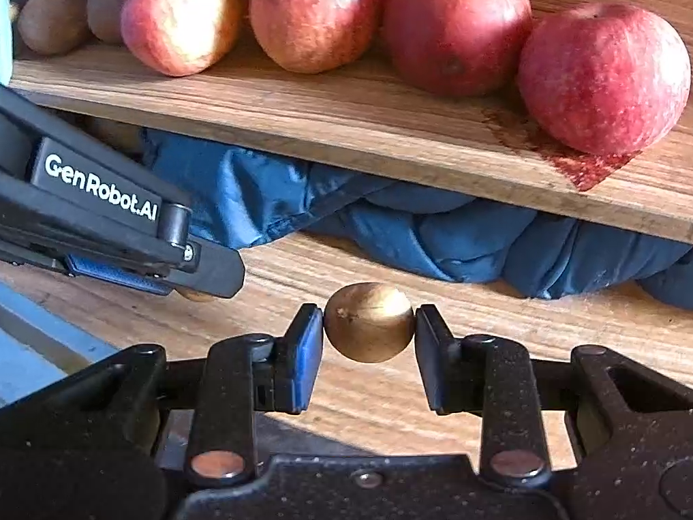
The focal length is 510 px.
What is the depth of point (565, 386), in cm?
8.7
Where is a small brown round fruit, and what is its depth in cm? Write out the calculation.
Location: (368, 317)
Opposite edges: (369, 282), (369, 362)
Size in pixels = 362 − 282 = 80 px
Real size ≈ 2.2 cm
Distance = focal length × real size / size in pixels = 510 × 2.2 / 80 = 14.0 cm
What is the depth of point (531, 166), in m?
0.193
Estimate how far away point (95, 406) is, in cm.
7.0
